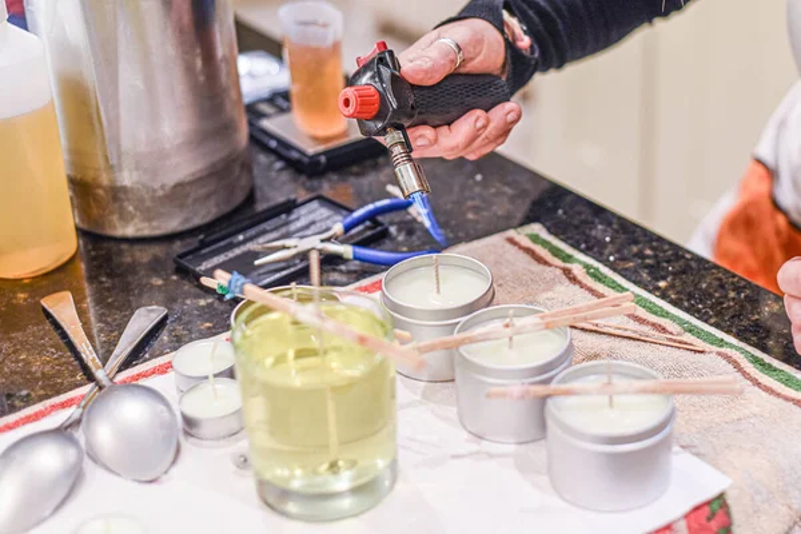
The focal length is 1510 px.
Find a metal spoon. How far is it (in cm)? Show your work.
Pixel: (120, 411)
Opposite edges: (52, 295), (158, 477)
Apparent size = sqrt((158 - 52)**2 + (477 - 295)**2) = 211 px
True size ~ 10.6 cm
Depth = focal length * true size / apparent size = 1510 * 10.6 / 211 = 75.9 cm
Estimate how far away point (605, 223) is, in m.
1.022
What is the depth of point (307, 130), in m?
1.152
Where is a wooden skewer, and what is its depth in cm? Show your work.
Pixel: (620, 387)
Opposite edges: (486, 393), (740, 385)
Apparent size = sqrt((740 - 486)**2 + (393 - 385)**2) = 254 px
True size ~ 12.0 cm
Depth = focal length * true size / apparent size = 1510 * 12.0 / 254 = 71.3 cm
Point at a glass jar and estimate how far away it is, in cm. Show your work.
Pixel: (318, 409)
Opposite edges: (305, 289), (334, 518)
Apparent size = sqrt((334 - 305)**2 + (518 - 289)**2) = 231 px
True size ~ 11.0 cm
Depth = focal length * true size / apparent size = 1510 * 11.0 / 231 = 71.9 cm
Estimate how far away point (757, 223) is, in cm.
113.3
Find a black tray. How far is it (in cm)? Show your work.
Pixel: (273, 230)
Opposite edges: (179, 264), (379, 222)
Apparent size = sqrt((379 - 179)**2 + (264 - 222)**2) = 204 px
True size ~ 13.6 cm
Depth = focal length * true size / apparent size = 1510 * 13.6 / 204 = 100.7 cm
